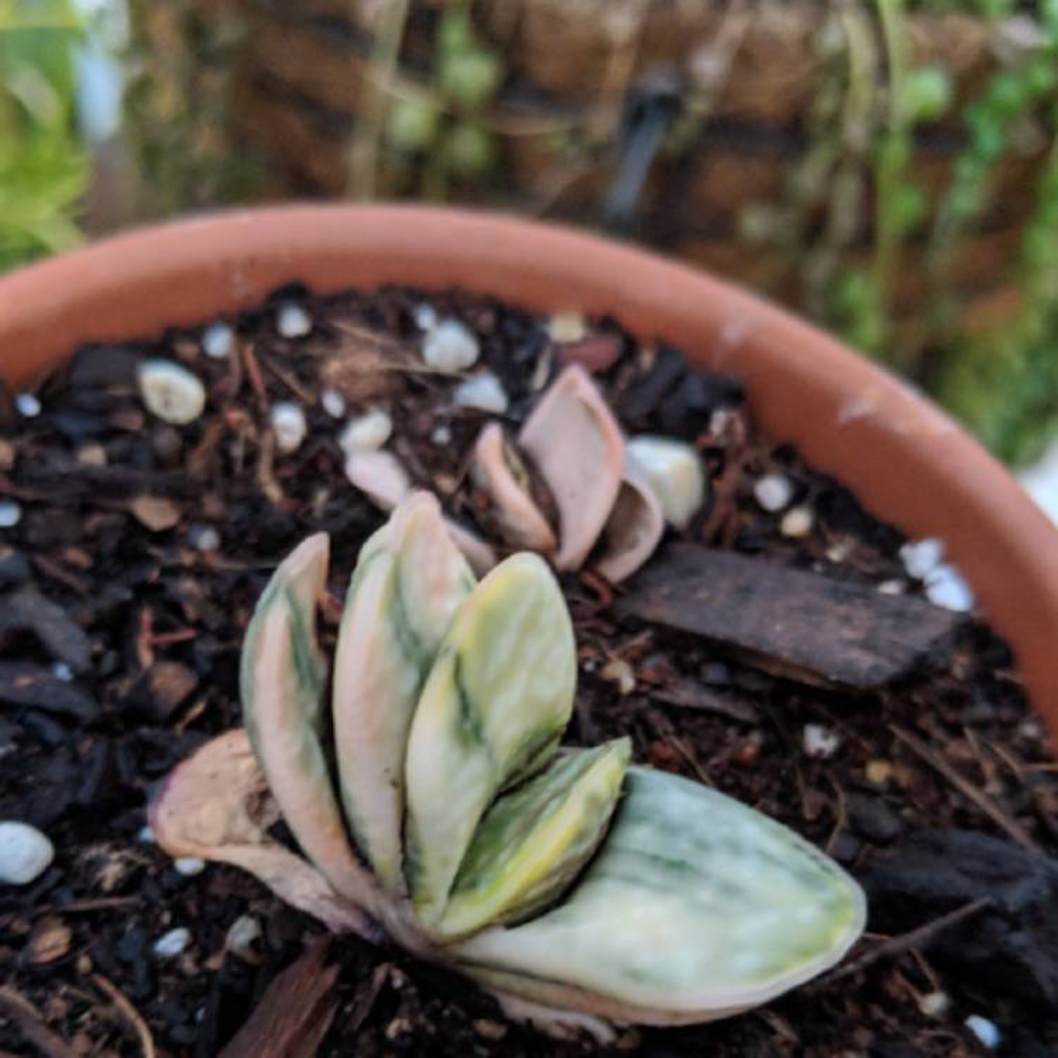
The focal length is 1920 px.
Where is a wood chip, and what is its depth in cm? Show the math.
Pixel: (787, 618)
Opposite edges: (629, 584), (940, 649)
Size in the image = sqrt((940 - 629)^2 + (649 - 584)^2) = 318 px
Real size ≈ 2.8 cm
Depth = focal length * real size / size in the image = 1920 * 2.8 / 318 = 16.9 cm
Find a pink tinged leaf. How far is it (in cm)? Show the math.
Pixel: (390, 667)
Opposite edges: (384, 888), (418, 493)
Size in the image = sqrt((418 - 384)^2 + (888 - 493)^2) = 396 px
Real size ≈ 2.7 cm
Depth = focal length * real size / size in the image = 1920 * 2.7 / 396 = 13.1 cm
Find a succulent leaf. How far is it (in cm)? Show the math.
Pixel: (677, 914)
Opposite edges: (463, 965), (852, 880)
Size in the image = sqrt((852 - 463)^2 + (965 - 880)^2) = 398 px
Real size ≈ 2.7 cm
Depth = focal length * real size / size in the image = 1920 * 2.7 / 398 = 13.0 cm
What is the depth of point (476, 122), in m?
0.241
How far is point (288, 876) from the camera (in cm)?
14.5
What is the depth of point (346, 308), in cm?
19.3
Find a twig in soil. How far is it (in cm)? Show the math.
Pixel: (906, 941)
Opposite edges: (813, 986), (990, 899)
Size in the image = sqrt((990 - 813)^2 + (986 - 899)^2) = 197 px
Real size ≈ 1.5 cm
Depth = focal length * real size / size in the image = 1920 * 1.5 / 197 = 14.6 cm
